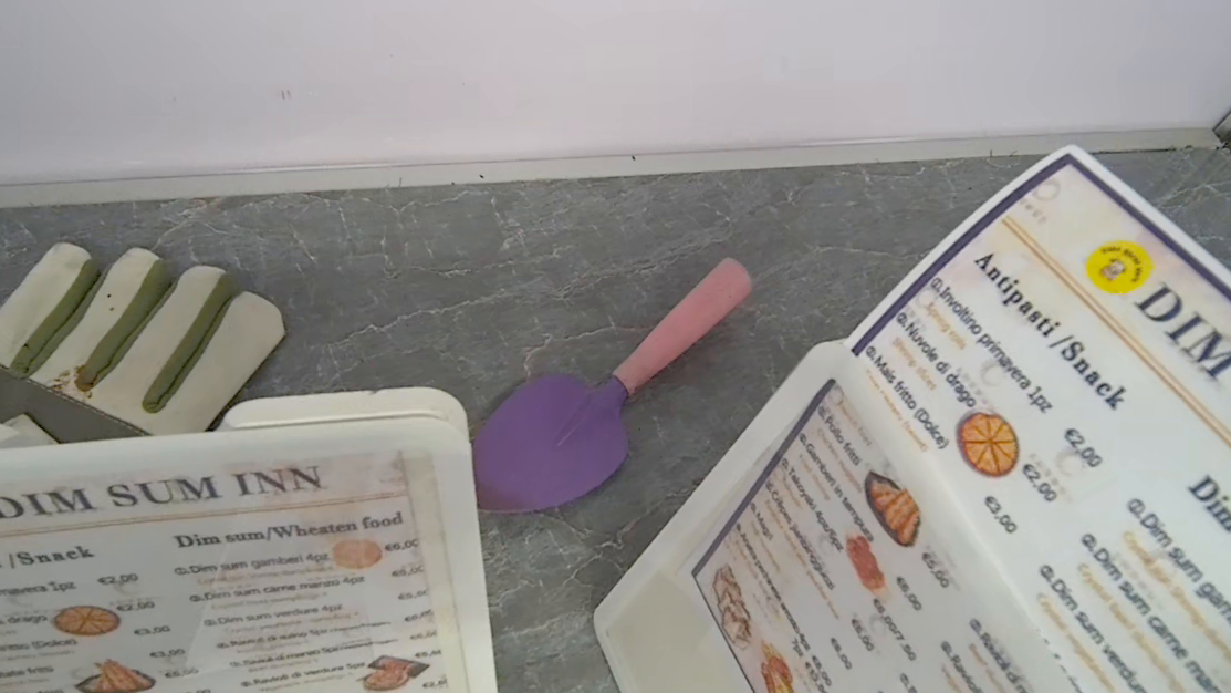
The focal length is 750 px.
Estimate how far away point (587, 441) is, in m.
0.43
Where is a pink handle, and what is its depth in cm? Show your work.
Position in the image: (713, 298)
Endpoints: (625, 387), (744, 268)
Apparent size = √((744 - 625)² + (387 - 268)²) = 168 px
Physical size ≈ 10.4 cm
Depth = focal length · physical size / apparent size = 750 · 10.4 / 168 = 46.4 cm
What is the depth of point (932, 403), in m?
0.20
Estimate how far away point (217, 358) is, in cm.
42.6
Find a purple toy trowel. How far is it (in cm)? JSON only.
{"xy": [551, 445], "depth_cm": 42.6}
